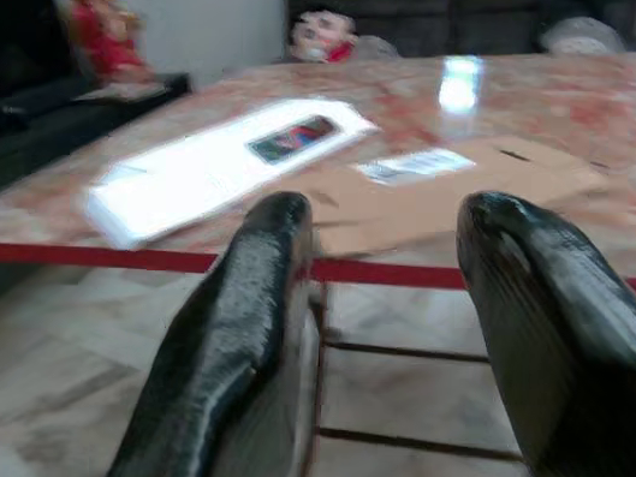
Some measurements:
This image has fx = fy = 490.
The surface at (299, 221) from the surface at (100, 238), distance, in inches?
13.5 in

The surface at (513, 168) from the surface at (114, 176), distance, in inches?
13.7 in

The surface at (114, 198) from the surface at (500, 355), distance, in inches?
13.4 in

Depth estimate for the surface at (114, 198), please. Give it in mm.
365 mm

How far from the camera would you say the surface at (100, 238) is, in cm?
38.5 cm

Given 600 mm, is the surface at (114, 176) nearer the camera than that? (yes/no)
yes

